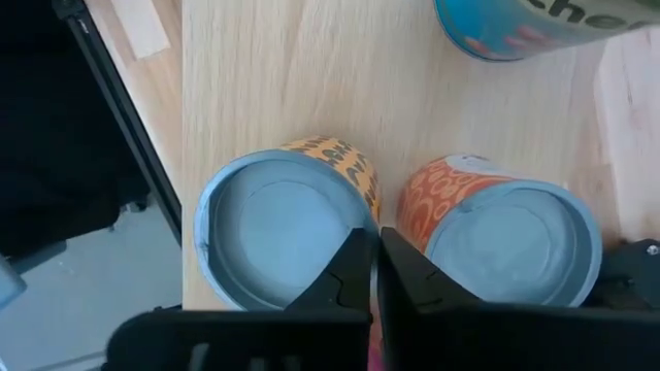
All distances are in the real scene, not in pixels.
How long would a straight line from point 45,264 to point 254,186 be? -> approximately 62.9 inches
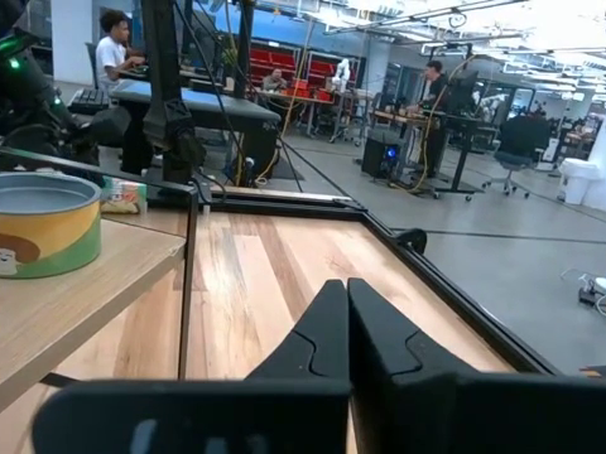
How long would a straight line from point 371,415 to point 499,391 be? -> approximately 1.7 inches
